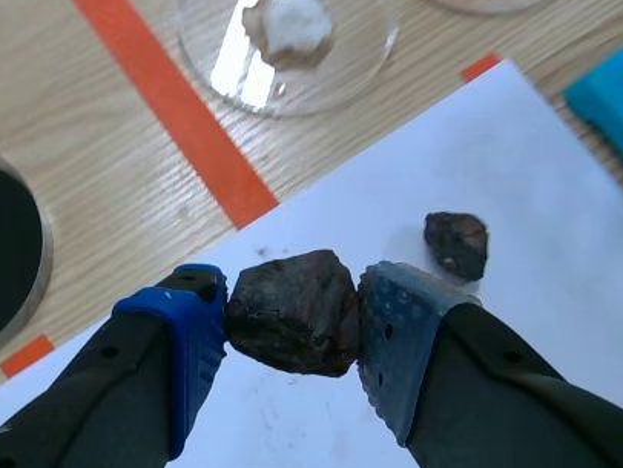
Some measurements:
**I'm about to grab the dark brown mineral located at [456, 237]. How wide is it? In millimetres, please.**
20

